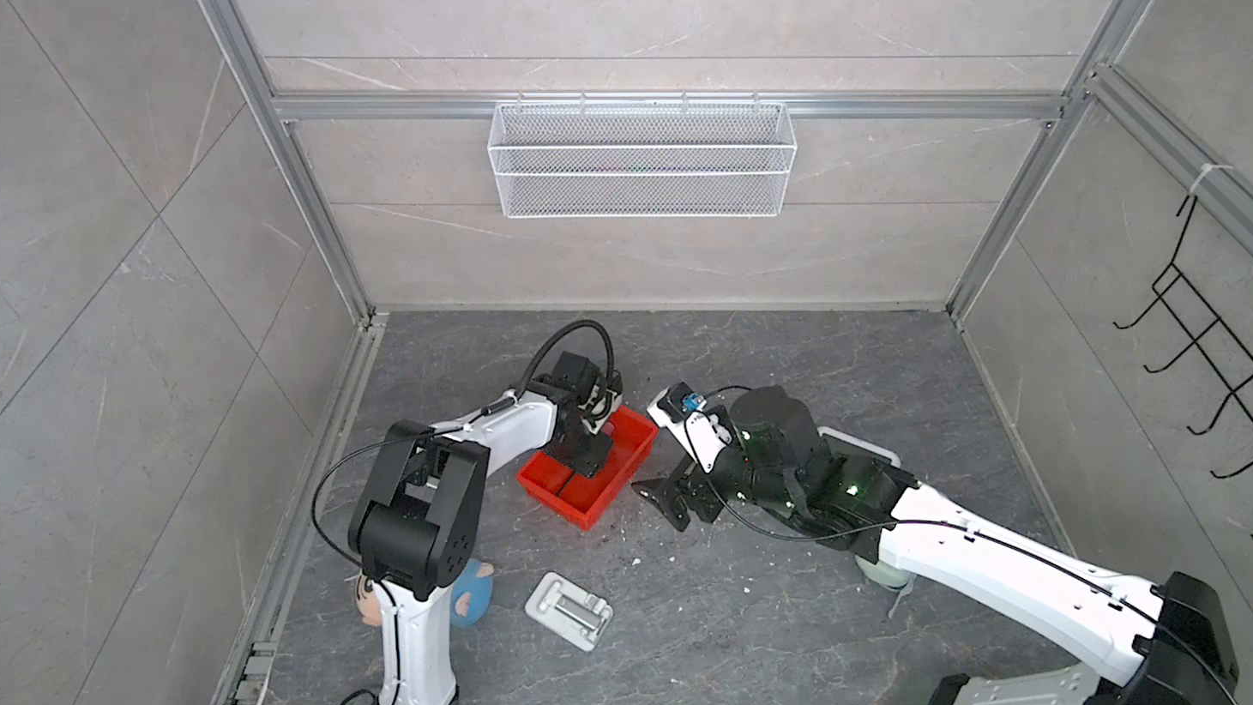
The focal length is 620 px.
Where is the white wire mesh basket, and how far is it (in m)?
(537, 165), 0.907 m
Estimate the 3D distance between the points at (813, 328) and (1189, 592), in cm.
81.1
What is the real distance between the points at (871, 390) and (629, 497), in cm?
48.0
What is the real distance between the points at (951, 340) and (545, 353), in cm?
84.3
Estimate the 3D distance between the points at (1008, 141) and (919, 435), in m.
0.495
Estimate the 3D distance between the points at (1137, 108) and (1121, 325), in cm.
28.3
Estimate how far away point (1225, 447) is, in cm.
72.7
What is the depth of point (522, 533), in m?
0.938
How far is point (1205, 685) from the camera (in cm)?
40.5
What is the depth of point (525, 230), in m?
1.137
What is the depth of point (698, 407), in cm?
63.9
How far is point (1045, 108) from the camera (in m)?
0.957
